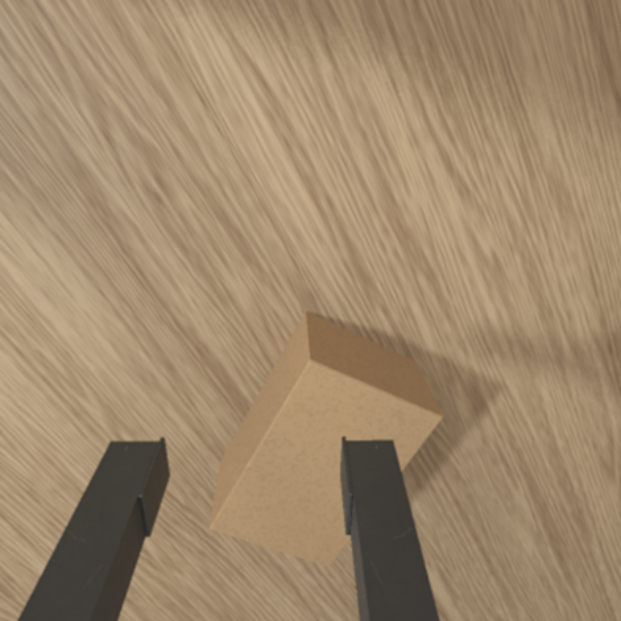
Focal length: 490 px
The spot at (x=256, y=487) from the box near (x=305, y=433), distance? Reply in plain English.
Close to 0.046 m.
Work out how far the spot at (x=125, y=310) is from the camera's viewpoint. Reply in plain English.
About 0.286 m from the camera.
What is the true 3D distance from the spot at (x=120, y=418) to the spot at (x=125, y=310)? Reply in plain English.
About 0.079 m apart.
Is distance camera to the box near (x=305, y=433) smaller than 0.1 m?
No
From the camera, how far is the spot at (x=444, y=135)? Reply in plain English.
Estimated at 0.253 m.
